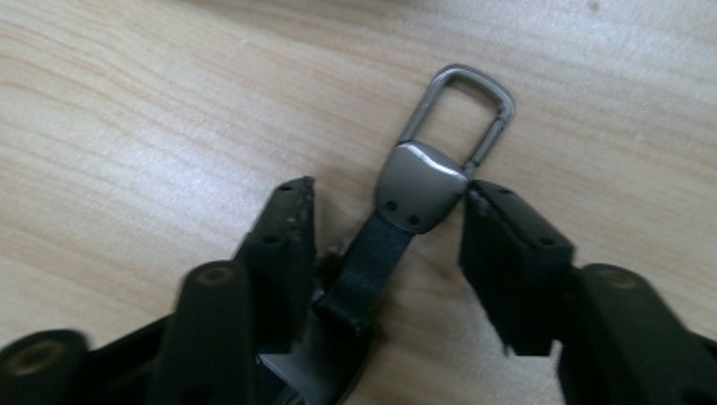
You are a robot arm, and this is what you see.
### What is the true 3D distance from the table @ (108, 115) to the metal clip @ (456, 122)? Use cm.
Somewhere around 9.6cm.

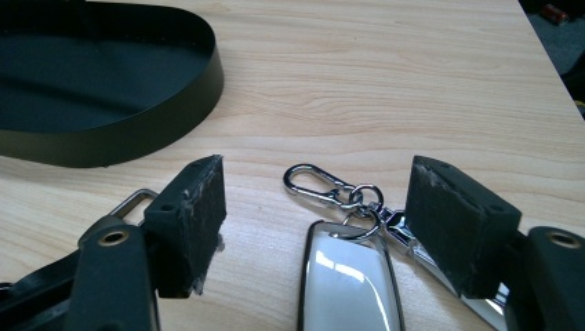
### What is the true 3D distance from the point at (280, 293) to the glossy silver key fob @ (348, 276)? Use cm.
Somewhere around 3.1cm.

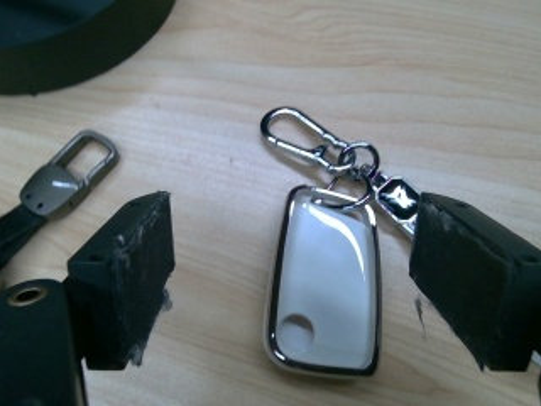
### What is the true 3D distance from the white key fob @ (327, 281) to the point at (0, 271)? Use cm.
Somewhere around 12.8cm.

